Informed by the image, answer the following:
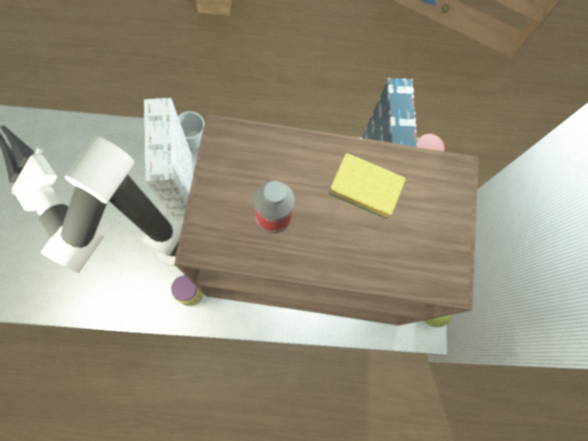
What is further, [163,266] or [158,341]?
[158,341]

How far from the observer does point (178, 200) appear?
42.21 inches

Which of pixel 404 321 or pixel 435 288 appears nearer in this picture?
pixel 435 288

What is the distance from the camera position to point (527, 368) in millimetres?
2019

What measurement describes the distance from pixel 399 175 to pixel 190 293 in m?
0.544

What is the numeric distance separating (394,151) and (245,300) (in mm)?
547

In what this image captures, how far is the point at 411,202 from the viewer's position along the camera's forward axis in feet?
2.636

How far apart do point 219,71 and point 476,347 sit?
5.424 feet

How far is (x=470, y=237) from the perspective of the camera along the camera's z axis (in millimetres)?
793

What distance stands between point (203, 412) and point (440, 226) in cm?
146.2

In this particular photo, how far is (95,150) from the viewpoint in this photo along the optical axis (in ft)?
2.283

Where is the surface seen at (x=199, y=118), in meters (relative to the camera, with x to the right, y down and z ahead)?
(-0.237, -0.257, 1.211)

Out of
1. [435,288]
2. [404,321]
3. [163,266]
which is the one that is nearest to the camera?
[435,288]

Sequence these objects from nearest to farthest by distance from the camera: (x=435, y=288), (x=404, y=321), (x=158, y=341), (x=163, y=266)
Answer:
(x=435, y=288), (x=404, y=321), (x=163, y=266), (x=158, y=341)

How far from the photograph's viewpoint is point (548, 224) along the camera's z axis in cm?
120.3

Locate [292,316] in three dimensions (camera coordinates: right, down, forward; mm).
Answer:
(-3, 233, 1172)

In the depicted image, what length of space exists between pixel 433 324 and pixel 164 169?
705 millimetres

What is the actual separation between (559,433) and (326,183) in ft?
5.899

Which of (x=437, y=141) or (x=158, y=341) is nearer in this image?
(x=437, y=141)

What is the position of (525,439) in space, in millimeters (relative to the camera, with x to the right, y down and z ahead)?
(932, 884, 1943)

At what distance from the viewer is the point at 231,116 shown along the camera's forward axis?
2.250 meters

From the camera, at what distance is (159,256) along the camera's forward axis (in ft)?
3.802

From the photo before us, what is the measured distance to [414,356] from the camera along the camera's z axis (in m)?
2.005
